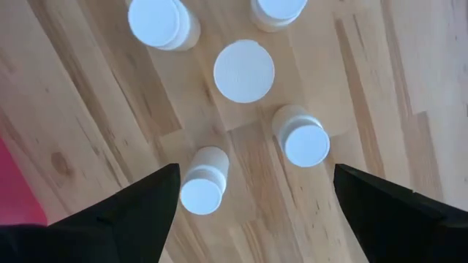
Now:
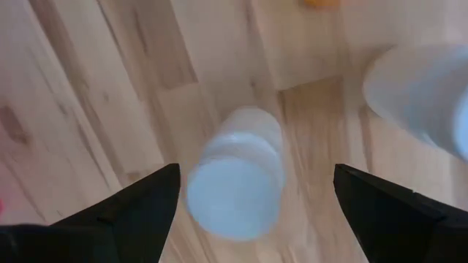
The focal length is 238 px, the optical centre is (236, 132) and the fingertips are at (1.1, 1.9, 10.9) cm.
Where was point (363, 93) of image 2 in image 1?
[272, 129]
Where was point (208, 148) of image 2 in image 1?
[187, 172]
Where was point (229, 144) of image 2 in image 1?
[196, 170]
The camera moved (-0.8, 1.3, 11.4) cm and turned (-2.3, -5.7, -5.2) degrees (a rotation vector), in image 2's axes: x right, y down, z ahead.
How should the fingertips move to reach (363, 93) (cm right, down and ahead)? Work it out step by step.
In image 1: (272, 129)
Lens distortion: small
Without the rotation = (272, 129) rotated by (2.3, 5.7, 5.2) degrees = (297, 124)
Parallax in x = 297 - 363 = -66 px
Pixels from centre = 297 - 236 = 61 px
Depth = (focal length · move right - pixels from centre · move ahead) / parallax = (238 · (-0.8) - 61 · 11.4) / (-66) = (-190.4 - 695.4) / (-66) = -885.8 / (-66) = 13.4 cm
Right of the camera = (x - centre x) · depth / focal length = (363 - 236) · 13.4 / 238 = 7.2 cm
Down from the camera = (y - centre y) · depth / focal length = (93 - 132) · 13.4 / 238 = -2.2 cm
Offset = (right, down, depth) - fingertips = (7.2, -2.2, 13.4) - (1.1, 1.9, 10.9) = (6.1, -4.1, 2.5) cm
Between the fingers? no
